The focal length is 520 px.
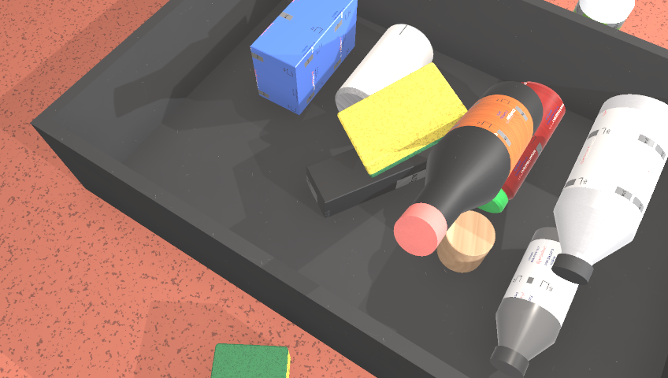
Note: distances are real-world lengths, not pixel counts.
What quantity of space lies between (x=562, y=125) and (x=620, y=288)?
0.199 meters

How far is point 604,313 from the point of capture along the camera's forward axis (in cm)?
50.1

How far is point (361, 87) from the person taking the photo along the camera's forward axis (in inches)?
21.67

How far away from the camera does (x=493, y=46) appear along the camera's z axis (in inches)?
24.01

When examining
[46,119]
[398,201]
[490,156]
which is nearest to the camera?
[490,156]

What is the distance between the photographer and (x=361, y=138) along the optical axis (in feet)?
1.668

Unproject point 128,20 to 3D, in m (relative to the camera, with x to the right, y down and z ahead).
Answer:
(-0.276, -0.225, 0.692)

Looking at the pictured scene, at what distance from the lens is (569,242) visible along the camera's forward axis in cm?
43.9

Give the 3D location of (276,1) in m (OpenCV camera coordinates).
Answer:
(-0.078, -0.253, 0.699)

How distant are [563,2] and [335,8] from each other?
1.134 feet

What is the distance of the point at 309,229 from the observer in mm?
541

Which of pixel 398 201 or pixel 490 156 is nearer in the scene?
pixel 490 156

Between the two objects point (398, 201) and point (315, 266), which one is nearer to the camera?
point (315, 266)

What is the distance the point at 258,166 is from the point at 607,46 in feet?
1.271

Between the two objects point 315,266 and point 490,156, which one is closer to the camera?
point 490,156

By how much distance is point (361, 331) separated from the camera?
37.7 cm

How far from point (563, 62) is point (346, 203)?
290 mm

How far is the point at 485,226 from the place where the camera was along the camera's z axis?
494 mm

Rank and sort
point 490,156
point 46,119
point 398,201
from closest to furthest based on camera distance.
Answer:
point 490,156, point 46,119, point 398,201

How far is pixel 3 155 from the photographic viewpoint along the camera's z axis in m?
0.587

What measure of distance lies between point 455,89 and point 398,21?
0.117m

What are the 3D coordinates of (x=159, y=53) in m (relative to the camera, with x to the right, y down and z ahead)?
(-0.184, -0.144, 0.547)

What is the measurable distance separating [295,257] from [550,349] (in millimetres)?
257
